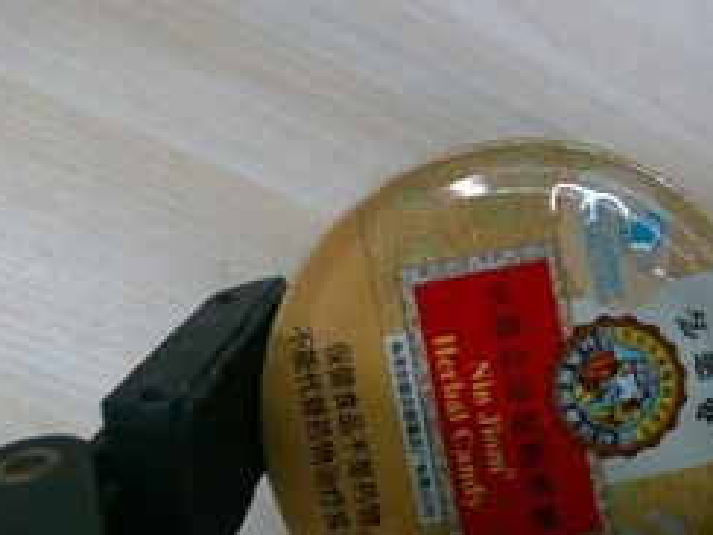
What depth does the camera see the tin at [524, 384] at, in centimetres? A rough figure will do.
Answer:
7cm.
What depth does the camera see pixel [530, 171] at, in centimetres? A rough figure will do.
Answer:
7cm.
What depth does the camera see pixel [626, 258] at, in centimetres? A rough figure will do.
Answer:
7cm.
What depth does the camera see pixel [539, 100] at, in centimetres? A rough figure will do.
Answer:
12cm.
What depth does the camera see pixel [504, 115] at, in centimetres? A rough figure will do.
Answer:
12cm.
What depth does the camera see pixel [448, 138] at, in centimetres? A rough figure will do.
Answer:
12cm.
